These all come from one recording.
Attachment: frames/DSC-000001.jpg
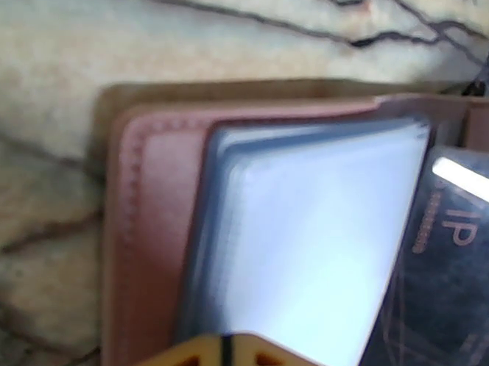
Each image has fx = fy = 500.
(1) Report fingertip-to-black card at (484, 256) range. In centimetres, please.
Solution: 7.7
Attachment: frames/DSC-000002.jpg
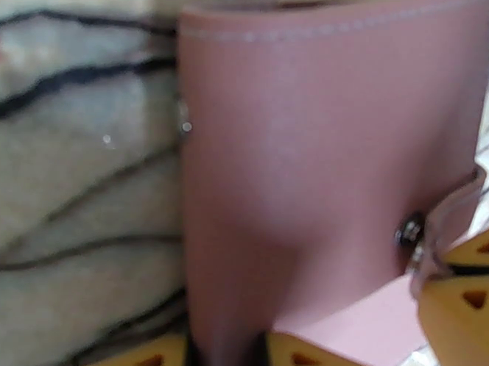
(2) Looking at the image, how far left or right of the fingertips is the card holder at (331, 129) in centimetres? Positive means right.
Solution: +2.1
